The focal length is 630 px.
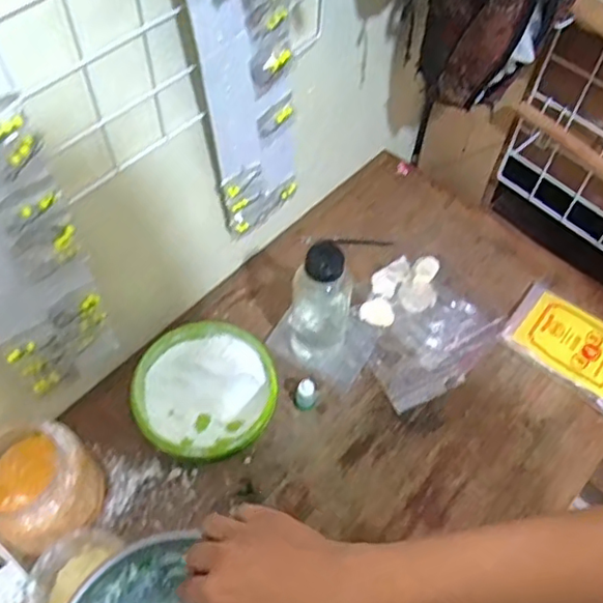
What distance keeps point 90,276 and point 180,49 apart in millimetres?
213

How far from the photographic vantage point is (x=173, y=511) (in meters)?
0.68

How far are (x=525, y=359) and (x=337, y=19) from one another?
1.506 ft

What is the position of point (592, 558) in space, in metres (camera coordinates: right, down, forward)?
(0.169, 0.150, 0.367)

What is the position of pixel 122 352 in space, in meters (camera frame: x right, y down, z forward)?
(-0.201, 0.058, 0.710)

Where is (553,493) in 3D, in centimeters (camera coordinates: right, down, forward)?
(28.8, 21.9, 72.0)

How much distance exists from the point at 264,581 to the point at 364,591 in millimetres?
63

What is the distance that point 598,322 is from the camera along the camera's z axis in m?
0.81

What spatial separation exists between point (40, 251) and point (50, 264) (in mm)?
18

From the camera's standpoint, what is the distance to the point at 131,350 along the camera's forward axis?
0.73 m

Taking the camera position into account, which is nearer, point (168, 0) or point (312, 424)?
point (168, 0)

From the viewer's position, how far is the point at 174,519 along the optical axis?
67.6 centimetres

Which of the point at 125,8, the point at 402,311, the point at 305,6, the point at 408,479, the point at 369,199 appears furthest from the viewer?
the point at 369,199

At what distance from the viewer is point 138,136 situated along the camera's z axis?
0.56 m

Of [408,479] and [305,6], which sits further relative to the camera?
[408,479]

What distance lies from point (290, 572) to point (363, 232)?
1.847 ft

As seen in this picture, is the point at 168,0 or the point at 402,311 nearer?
the point at 168,0

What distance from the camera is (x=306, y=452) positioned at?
2.383 feet

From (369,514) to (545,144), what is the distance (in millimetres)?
536

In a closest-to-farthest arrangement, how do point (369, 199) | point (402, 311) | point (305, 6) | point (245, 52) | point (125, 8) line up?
1. point (125, 8)
2. point (245, 52)
3. point (305, 6)
4. point (402, 311)
5. point (369, 199)

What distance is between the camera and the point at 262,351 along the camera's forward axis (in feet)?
2.39

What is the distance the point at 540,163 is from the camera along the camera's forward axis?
2.890ft

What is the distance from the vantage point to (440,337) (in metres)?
0.79
